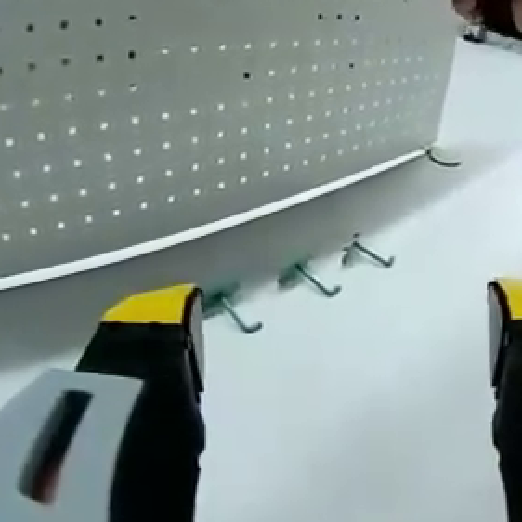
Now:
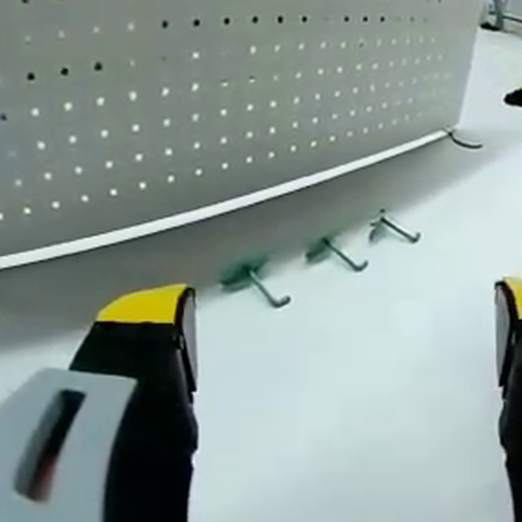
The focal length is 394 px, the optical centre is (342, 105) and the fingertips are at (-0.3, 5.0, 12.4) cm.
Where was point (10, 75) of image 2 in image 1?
out of view
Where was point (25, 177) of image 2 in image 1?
[3, 204]
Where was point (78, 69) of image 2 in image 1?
[55, 99]
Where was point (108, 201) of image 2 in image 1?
[84, 228]
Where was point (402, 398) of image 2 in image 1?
[377, 419]
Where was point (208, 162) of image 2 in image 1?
[181, 189]
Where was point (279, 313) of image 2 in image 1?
[253, 338]
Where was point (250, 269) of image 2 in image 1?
[222, 296]
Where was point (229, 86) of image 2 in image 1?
[198, 113]
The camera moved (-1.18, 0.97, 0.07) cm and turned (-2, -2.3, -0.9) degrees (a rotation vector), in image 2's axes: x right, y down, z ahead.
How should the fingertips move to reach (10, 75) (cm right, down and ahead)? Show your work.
Same point in image 1: out of view, so can't triangulate
Depth ≈ 19.2 cm
Right of the camera ≈ -22.1 cm
Down from the camera ≈ -2.0 cm
Offset = (right, down, depth) - fingertips = (-22.1, -2.0, 19.2) - (-0.3, 5.0, 12.4) = (-21.8, -7.0, 6.8) cm
Would the fingertips close on that exact spot? no
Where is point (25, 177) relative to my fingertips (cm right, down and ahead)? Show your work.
Same point in image 1: (3, 204)
Lens distortion: too large to triangulate
Depth ≈ 21.6 cm
Right of the camera ≈ -23.3 cm
Down from the camera ≈ 5.3 cm
Offset = (right, down, depth) - fingertips = (-23.3, 5.3, 21.6) - (-0.3, 5.0, 12.4) = (-23.0, 0.3, 9.2) cm
Would the fingertips close on that exact spot? no
